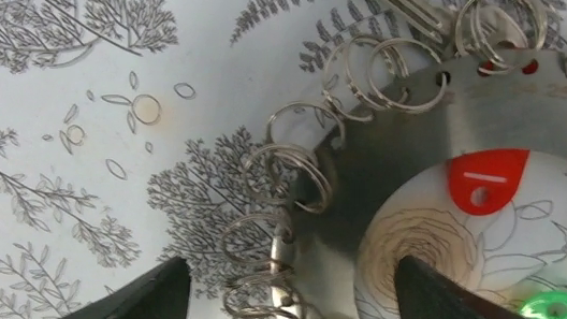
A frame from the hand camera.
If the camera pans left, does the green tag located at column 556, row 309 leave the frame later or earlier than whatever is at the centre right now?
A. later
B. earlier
B
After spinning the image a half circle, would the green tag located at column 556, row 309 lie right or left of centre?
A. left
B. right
A
